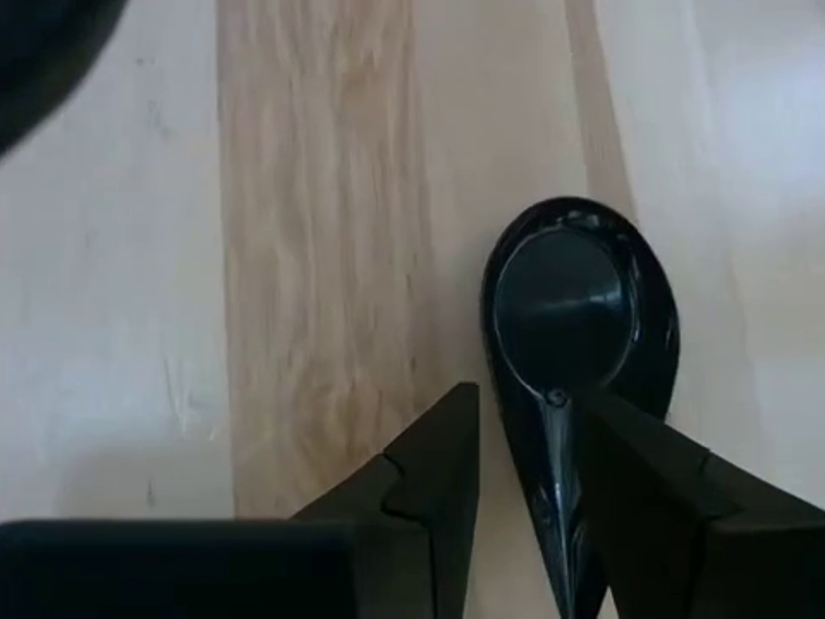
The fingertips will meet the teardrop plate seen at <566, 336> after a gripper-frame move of 1 cm to the right, 1 cm up and 2 cm forward.
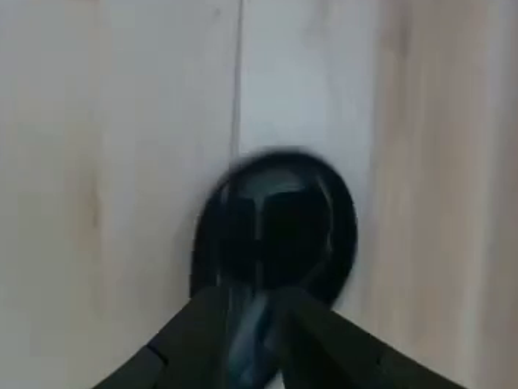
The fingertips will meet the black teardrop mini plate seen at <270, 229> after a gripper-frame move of 1 cm to the right, 0 cm up and 4 cm forward.
